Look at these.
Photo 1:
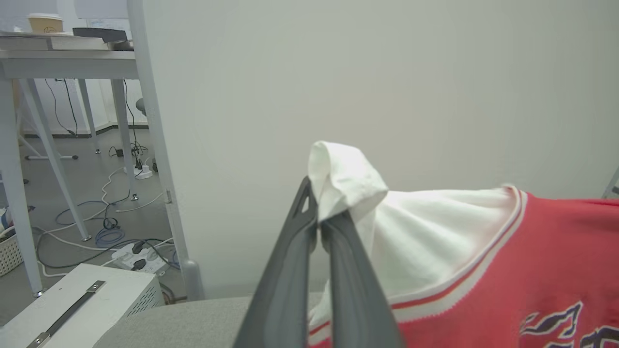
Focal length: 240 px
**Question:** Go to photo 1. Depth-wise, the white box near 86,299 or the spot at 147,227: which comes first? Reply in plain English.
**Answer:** Of the white box near 86,299 and the spot at 147,227, nearest the camera position is the white box near 86,299.

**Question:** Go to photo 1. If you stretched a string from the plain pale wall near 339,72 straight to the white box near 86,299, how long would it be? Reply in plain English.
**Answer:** The estimated distance from the white box near 86,299 to the plain pale wall near 339,72 is 83 cm.

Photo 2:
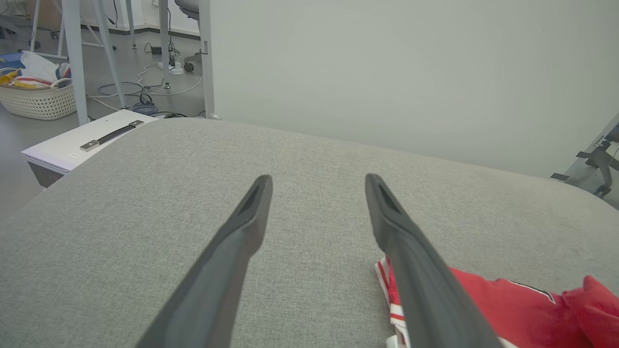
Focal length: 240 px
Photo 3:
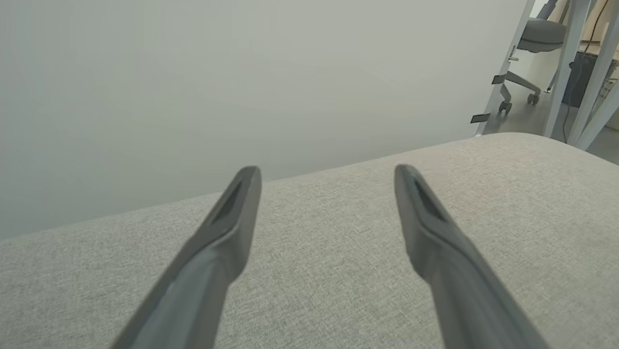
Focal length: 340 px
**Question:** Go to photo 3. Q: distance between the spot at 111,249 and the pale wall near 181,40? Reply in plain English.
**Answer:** The actual distance between the spot at 111,249 and the pale wall near 181,40 is close to 27 cm.

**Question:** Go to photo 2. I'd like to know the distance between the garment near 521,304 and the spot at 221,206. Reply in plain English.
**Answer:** The estimated distance from the spot at 221,206 to the garment near 521,304 is 34 cm.

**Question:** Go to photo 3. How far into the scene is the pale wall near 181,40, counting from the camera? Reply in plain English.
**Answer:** The depth of the pale wall near 181,40 is 40 cm.

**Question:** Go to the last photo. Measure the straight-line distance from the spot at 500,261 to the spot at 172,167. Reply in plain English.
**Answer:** Going straight from the spot at 500,261 to the spot at 172,167 covers 41 cm.

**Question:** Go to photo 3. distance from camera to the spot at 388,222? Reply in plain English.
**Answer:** The spot at 388,222 lies at roughly 27 cm from the camera.

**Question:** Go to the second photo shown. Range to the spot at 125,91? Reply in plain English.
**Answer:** The spot at 125,91 has a depth from the camera of 136 cm.

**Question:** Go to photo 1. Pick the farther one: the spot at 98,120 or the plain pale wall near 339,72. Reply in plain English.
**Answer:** Given the spot at 98,120 and the plain pale wall near 339,72, the farther one from the lens is the spot at 98,120.

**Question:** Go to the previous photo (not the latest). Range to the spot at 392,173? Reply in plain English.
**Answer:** Measured from the camera, the spot at 392,173 is 41 cm away.

